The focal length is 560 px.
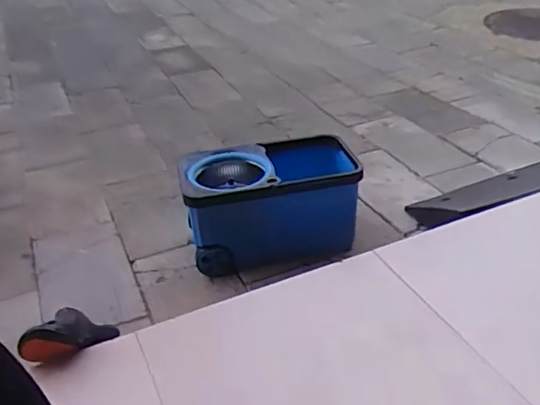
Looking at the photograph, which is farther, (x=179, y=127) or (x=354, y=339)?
(x=179, y=127)

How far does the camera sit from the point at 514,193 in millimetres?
1675

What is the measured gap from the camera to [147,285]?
4.482 ft

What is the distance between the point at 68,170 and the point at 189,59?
29.15 inches

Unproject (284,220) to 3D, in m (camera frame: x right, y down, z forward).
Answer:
(0.035, 0.044, 1.381)

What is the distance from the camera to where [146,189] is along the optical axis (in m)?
1.61

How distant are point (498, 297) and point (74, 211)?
117.1 cm

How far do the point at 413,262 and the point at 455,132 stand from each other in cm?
87.8

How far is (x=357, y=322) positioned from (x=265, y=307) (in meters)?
0.20

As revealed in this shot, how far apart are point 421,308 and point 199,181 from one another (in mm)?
587

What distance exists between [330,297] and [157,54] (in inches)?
50.56

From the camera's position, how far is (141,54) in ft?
6.82

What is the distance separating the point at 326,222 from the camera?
4.667 feet

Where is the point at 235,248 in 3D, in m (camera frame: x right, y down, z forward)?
(-0.084, 0.112, 1.390)

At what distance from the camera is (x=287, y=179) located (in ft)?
4.50

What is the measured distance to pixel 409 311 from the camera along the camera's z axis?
1.18 meters

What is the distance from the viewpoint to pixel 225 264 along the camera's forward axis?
1.40 meters

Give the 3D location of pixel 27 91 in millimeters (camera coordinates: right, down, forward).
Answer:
(-736, -337, 1717)

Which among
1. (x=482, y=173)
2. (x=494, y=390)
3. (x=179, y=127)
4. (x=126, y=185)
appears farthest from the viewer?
(x=482, y=173)

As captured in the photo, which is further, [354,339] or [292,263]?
[292,263]

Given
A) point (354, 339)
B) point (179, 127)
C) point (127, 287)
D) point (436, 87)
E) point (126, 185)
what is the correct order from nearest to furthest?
point (354, 339), point (127, 287), point (126, 185), point (179, 127), point (436, 87)

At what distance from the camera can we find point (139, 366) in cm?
107.0

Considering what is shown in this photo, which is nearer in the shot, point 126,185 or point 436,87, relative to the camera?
point 126,185
